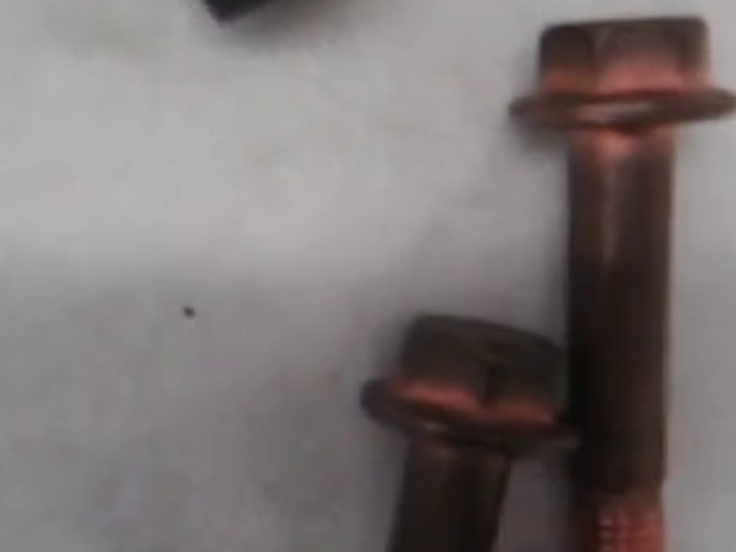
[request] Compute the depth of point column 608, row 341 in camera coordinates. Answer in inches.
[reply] Depth: 5.0 inches.
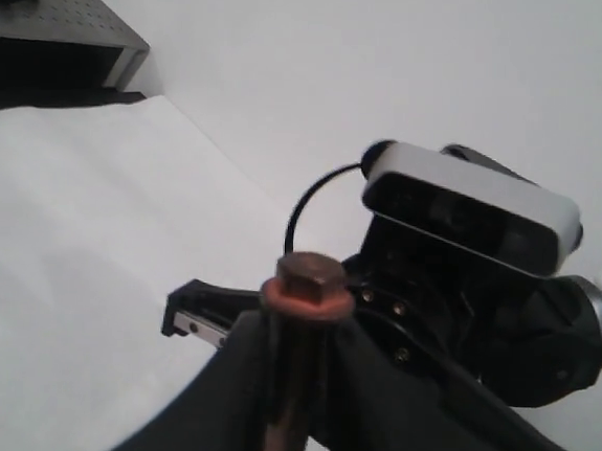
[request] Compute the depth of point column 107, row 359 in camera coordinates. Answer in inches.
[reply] Depth: 15.7 inches.
